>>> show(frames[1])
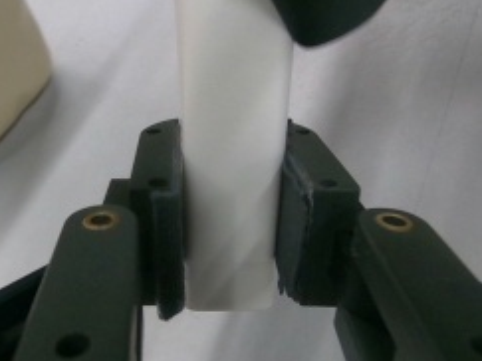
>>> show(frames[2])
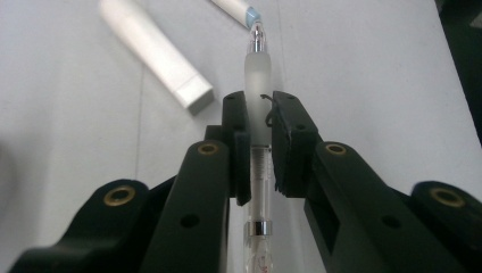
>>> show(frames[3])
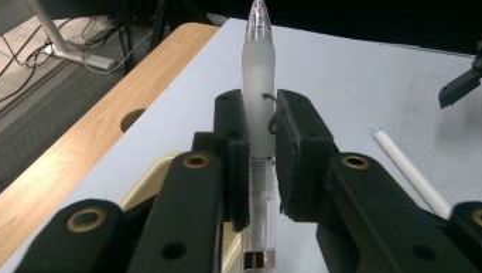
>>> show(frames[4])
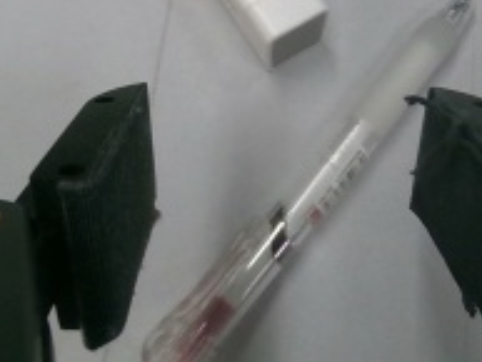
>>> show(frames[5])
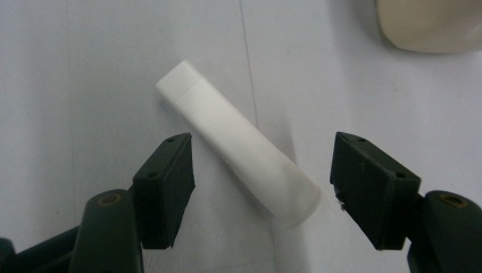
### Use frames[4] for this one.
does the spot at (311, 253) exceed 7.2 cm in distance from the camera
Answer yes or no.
yes

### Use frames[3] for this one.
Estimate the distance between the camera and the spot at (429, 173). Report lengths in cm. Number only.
30.1

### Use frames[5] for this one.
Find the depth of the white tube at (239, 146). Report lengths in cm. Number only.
10.7

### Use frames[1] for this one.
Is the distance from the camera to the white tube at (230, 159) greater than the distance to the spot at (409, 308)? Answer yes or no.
yes

